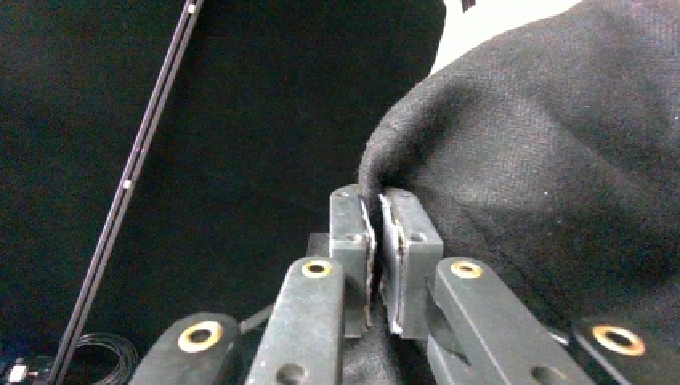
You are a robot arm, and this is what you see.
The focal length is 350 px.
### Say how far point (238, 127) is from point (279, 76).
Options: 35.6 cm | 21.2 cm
21.2 cm

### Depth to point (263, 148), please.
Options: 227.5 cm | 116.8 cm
116.8 cm

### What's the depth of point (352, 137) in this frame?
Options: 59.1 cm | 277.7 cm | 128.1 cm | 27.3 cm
128.1 cm

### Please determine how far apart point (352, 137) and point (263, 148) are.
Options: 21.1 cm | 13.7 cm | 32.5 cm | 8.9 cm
32.5 cm

